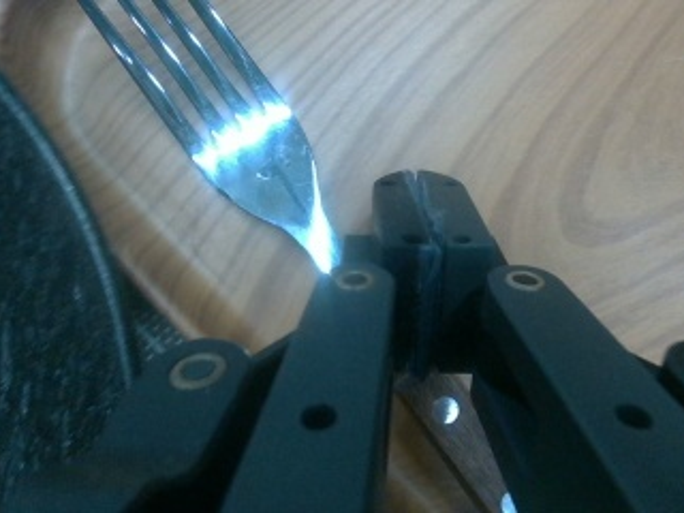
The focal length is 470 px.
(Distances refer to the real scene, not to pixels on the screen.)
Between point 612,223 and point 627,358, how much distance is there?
0.062 m

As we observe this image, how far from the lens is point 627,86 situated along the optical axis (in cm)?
11.0

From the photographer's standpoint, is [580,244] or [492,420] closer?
[492,420]

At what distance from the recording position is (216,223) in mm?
106

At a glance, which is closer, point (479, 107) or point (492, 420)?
point (492, 420)

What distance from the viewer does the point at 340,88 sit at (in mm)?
107

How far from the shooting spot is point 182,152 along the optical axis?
0.106m

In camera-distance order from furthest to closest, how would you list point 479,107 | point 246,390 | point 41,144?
1. point 479,107
2. point 41,144
3. point 246,390

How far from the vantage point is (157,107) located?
104 mm

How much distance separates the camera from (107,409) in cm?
8.7

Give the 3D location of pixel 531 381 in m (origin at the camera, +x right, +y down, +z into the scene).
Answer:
(0.026, 0.017, 0.062)

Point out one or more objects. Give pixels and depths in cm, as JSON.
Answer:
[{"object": "wooden tray", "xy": [612, 118], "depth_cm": 10.9}, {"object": "dark round plate", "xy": [5, 321], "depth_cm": 9.0}, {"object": "fork", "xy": [251, 137], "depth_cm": 10.5}]

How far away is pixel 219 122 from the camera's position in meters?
0.105

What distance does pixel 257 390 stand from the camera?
0.067 metres

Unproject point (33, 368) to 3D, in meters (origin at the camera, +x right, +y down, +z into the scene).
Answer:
(-0.056, 0.021, 0.089)

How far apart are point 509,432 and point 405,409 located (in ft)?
0.101

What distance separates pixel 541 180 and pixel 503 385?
2.21 inches

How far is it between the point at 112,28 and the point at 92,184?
3.4 cm
